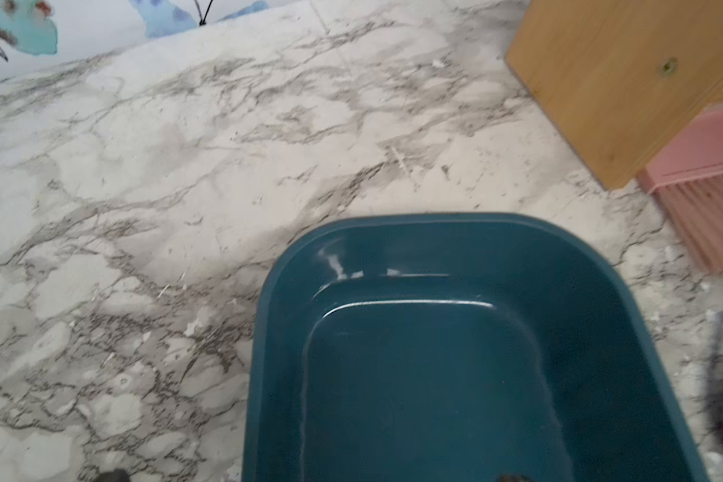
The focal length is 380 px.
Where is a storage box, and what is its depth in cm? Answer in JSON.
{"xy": [438, 376], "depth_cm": 21.5}
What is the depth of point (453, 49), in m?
0.353
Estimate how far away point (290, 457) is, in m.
0.199
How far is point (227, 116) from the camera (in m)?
0.333
